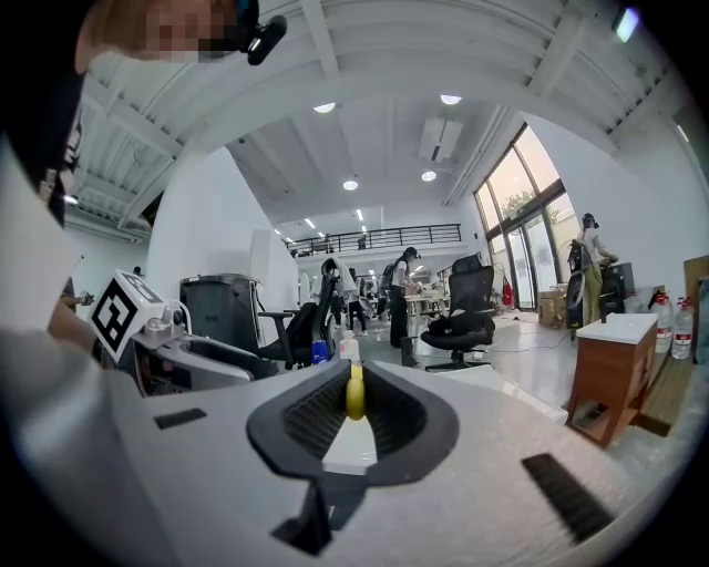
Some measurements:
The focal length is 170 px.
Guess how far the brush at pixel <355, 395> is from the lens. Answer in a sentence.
The brush at pixel <355, 395> sits about 0.3 feet away.
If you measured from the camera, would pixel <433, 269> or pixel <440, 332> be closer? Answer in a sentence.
The closer one is pixel <440, 332>.
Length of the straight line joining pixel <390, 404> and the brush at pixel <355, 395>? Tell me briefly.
Looks like 0.1 feet.
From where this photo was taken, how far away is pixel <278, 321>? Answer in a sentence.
I'd say 3.5 feet.
